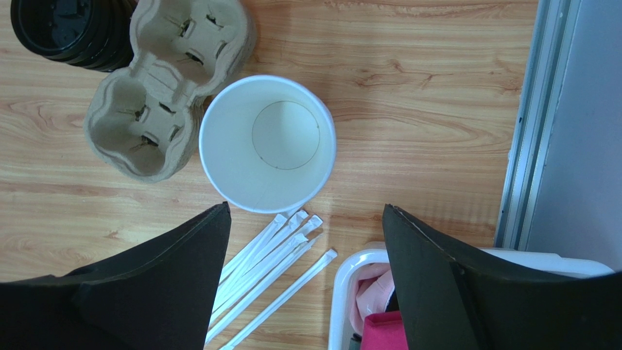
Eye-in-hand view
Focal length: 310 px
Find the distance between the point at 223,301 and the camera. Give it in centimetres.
43.8 cm or so.
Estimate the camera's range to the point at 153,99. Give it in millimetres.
The camera is 349 mm from the point at 153,99.
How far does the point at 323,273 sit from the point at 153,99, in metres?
Close to 0.299 m.
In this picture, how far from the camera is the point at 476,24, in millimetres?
I'd estimate 338 mm.
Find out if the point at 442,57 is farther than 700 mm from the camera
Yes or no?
no
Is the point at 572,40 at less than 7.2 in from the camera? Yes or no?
no
